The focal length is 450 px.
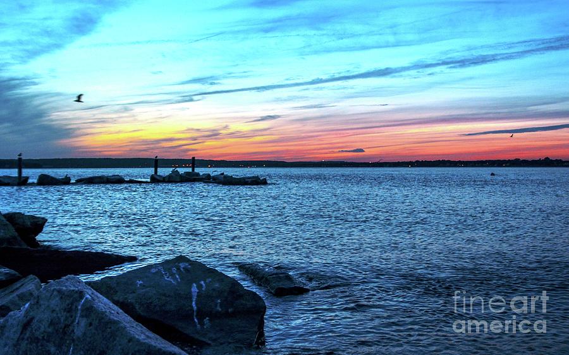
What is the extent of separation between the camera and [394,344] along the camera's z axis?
25.1 feet

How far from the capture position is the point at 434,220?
2659cm

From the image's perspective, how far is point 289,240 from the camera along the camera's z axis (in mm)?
18922

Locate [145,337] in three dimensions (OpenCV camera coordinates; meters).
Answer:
(-1.39, 1.61, 4.55)

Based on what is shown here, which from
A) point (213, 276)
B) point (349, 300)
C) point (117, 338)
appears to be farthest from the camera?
point (349, 300)

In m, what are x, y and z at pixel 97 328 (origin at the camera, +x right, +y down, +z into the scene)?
(-1.87, 1.51, 4.52)

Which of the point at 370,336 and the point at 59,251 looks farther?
the point at 59,251

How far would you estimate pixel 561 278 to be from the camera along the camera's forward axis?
39.2 ft

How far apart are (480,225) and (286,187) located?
48.1 meters

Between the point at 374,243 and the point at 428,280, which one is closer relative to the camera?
the point at 428,280

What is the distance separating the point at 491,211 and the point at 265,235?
726 inches

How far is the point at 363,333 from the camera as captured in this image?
8.09 meters

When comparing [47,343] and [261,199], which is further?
[261,199]

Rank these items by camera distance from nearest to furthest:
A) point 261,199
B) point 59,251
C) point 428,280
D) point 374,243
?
point 428,280, point 59,251, point 374,243, point 261,199

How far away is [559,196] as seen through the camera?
1864 inches

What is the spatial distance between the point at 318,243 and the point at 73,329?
13.9 m

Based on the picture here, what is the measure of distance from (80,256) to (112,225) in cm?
1097

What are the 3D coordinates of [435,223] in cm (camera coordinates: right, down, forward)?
(835, 253, 2500)

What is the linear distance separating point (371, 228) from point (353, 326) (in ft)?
47.4

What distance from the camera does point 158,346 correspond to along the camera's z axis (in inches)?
175

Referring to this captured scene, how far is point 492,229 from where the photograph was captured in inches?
869

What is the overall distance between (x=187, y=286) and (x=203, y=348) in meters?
1.19

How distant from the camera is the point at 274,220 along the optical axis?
87.7 feet
